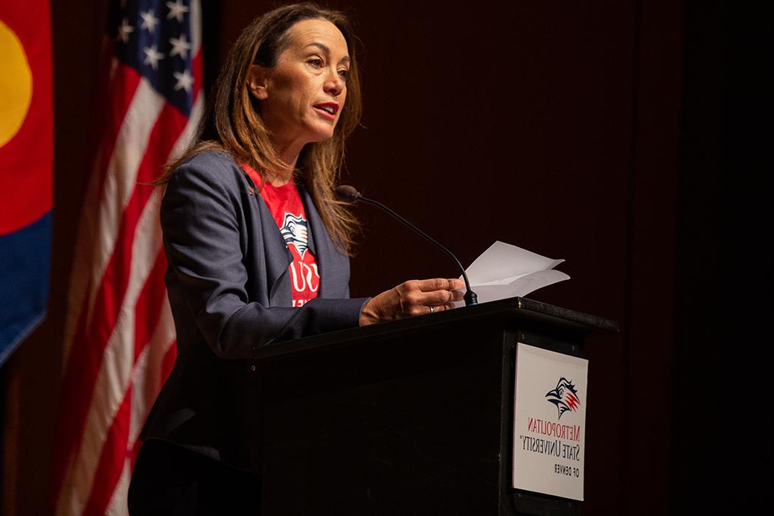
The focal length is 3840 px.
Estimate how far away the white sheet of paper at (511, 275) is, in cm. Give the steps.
Edge pixels: (473, 290), (564, 260)
Real size parallel to the image plane ≈ 15.5 cm
Size in pixels = √((564 - 473)² + (290 - 260)²) = 96 px
Depth = focal length × real size / size in pixels = 3840 × 15.5 / 96 = 620.0 cm
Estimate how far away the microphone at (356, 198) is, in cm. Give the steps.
Edge pixels: (338, 185), (477, 302)
Real size parallel to the image plane ≈ 30.1 cm
Size in pixels = √((477 - 338)² + (302 - 185)²) = 182 px
Depth = focal length × real size / size in pixels = 3840 × 30.1 / 182 = 635.1 cm
